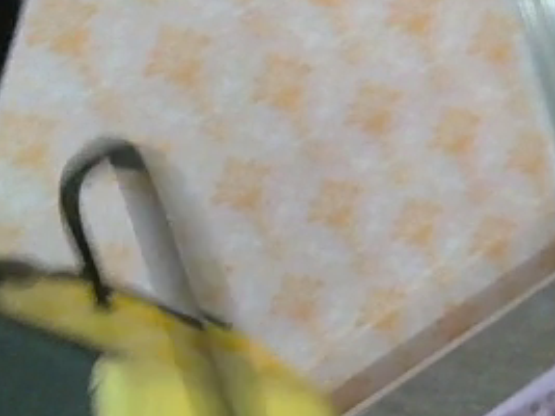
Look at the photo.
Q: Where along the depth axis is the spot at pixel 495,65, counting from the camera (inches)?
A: approx. 31 in
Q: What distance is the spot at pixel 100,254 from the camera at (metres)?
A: approx. 0.70 m
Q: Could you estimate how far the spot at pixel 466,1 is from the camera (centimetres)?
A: approx. 77 cm
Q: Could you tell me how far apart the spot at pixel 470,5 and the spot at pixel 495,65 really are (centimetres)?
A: approx. 6 cm
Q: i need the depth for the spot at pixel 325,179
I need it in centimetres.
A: approx. 76 cm
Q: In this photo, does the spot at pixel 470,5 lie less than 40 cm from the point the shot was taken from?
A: no
